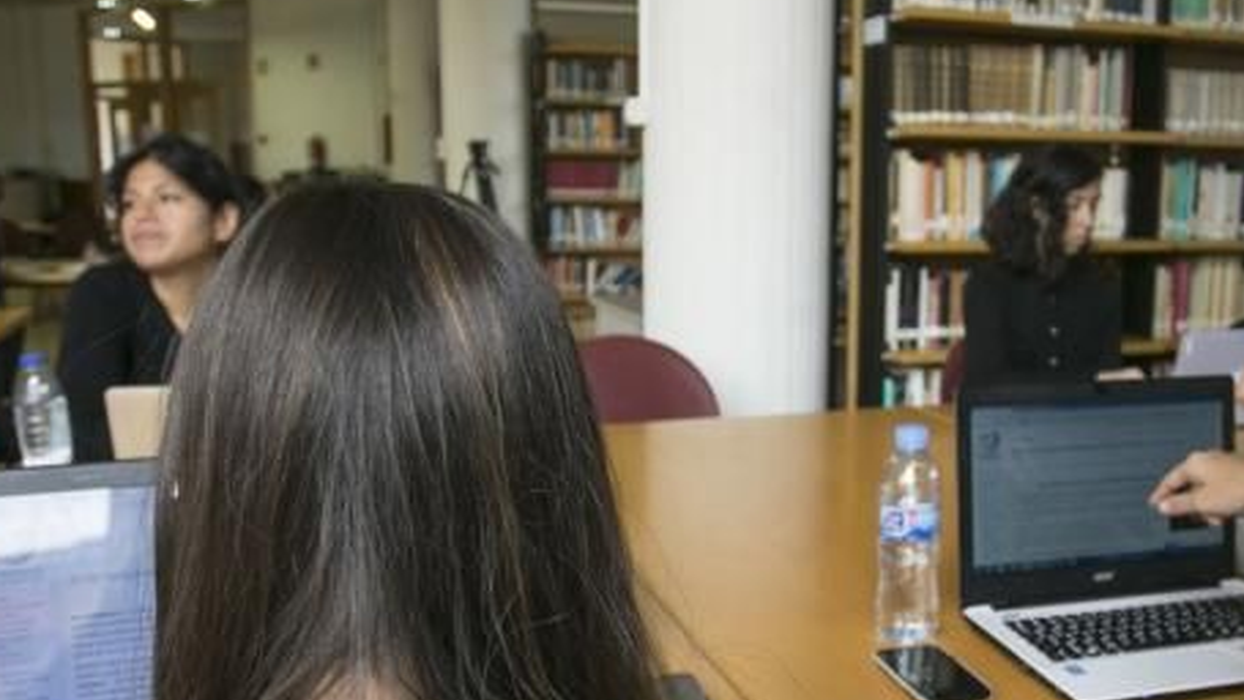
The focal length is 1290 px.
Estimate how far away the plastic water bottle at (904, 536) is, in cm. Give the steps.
Opposite edges: (908, 422), (904, 651)
True span ≈ 28.0 cm
Span in the image = √((908 - 904)² + (651 - 422)²) = 229 px
Depth = focal length · true span / span in the image = 1290 · 28.0 / 229 = 157.7 cm
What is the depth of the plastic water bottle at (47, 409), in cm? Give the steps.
Opposite edges: (35, 351), (46, 466)
True span ≈ 22.3 cm
Span in the image = √((46 - 35)² + (466 - 351)²) = 116 px
Depth = focal length · true span / span in the image = 1290 · 22.3 / 116 = 248.0 cm
